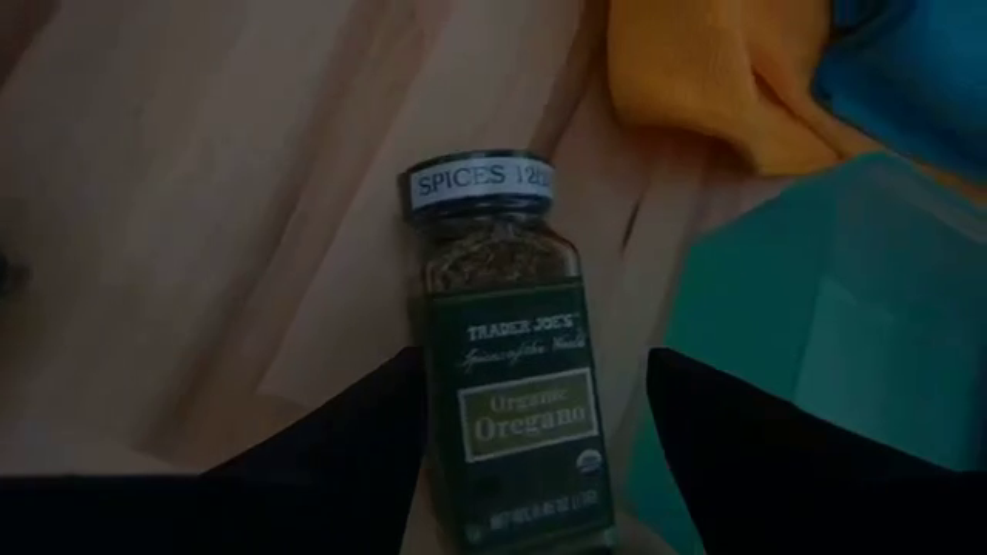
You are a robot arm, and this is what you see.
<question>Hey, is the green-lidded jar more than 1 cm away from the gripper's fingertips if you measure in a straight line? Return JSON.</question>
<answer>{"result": true}</answer>
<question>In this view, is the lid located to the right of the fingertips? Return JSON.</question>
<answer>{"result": false}</answer>
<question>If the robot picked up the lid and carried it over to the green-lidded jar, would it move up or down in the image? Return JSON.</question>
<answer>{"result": "down"}</answer>
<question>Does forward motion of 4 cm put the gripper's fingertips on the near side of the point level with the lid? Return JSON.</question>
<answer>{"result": false}</answer>
